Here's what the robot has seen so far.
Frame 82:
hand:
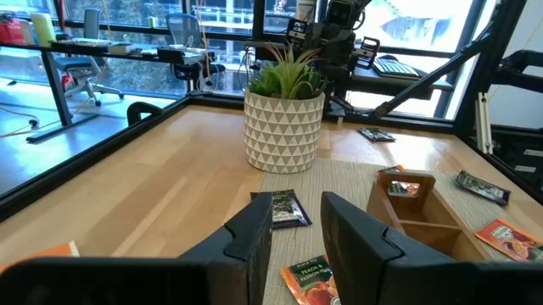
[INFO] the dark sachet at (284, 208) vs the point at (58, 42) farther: the point at (58, 42)
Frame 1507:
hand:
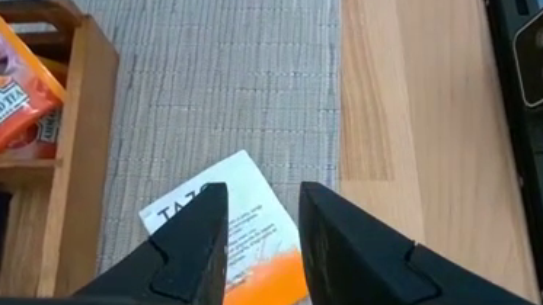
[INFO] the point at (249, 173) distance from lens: 0.259 meters
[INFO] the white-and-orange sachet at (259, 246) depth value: 0.246 meters
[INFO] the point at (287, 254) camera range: 0.246 meters
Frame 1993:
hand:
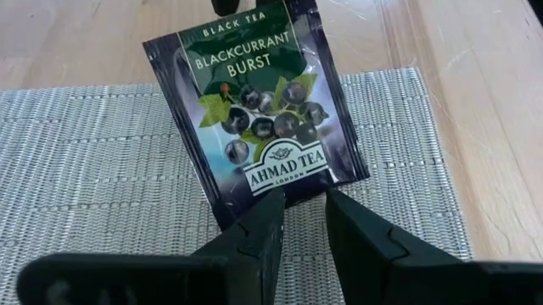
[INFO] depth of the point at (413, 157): 0.114 meters
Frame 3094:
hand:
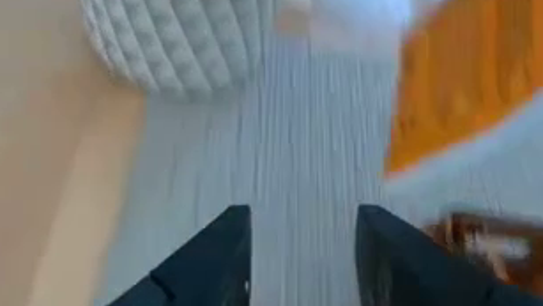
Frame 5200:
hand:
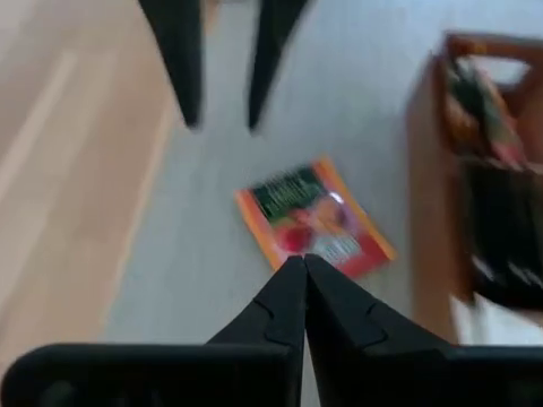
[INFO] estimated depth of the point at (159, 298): 0.190 meters
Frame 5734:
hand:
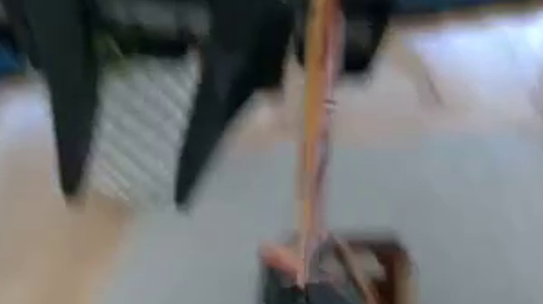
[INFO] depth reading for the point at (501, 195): 0.450 meters
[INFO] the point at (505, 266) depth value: 0.392 meters
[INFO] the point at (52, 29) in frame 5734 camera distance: 0.211 meters
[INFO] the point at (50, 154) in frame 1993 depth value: 0.121 meters
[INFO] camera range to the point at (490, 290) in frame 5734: 0.379 meters
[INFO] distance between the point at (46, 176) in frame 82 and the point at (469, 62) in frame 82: 0.899 meters
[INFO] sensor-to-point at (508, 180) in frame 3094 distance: 0.399 meters
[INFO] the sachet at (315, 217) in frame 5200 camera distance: 0.218 meters
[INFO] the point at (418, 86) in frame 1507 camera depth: 0.278 meters
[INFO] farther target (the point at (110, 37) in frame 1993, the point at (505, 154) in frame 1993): the point at (110, 37) in frame 1993
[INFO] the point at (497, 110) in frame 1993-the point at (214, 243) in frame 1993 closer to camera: the point at (214, 243) in frame 1993
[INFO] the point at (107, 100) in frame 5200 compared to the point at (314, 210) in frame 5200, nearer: the point at (314, 210) in frame 5200
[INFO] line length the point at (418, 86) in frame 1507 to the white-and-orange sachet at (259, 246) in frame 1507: 0.127 meters
